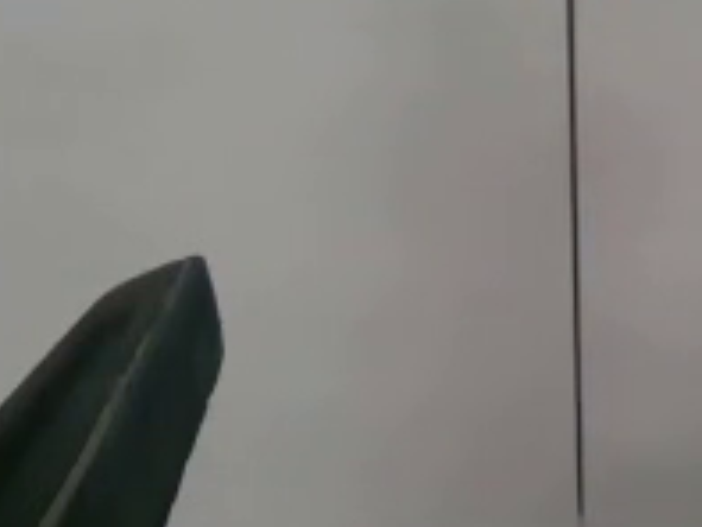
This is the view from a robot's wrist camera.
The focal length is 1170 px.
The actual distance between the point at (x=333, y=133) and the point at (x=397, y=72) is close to 4.6 cm.
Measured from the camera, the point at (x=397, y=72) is 52.5 cm away.
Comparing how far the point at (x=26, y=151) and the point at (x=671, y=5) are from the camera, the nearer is the point at (x=671, y=5).
